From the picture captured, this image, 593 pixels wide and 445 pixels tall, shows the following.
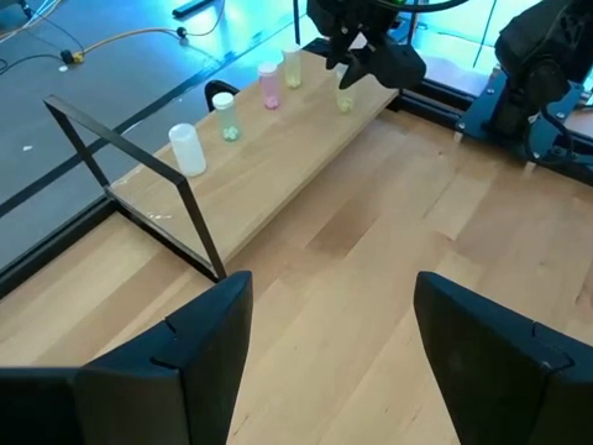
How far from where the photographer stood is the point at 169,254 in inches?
19.40

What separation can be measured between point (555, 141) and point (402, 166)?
21.3 cm

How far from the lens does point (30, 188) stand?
5.821 ft

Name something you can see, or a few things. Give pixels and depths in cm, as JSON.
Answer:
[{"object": "whitish bottle", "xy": [185, 147], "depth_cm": 47.7}]

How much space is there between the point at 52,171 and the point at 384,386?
193.4cm

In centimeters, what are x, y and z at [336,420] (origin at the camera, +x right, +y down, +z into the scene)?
(3.7, 18.4, 36.8)

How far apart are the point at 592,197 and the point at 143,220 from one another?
1.885ft

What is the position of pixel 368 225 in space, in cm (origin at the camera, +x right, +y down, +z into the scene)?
(9.1, 0.4, 50.7)

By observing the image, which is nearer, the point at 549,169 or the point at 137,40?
the point at 549,169

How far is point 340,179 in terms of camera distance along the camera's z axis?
55.7 centimetres

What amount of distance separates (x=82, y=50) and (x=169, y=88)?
770mm

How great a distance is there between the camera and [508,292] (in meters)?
0.44

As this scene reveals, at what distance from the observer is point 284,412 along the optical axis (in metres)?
0.38

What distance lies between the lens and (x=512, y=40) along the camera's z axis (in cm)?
48.1

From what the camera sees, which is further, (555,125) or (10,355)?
(555,125)

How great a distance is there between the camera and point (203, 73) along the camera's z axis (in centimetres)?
228.2

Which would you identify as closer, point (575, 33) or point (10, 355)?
point (10, 355)

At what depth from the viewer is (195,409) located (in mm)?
70
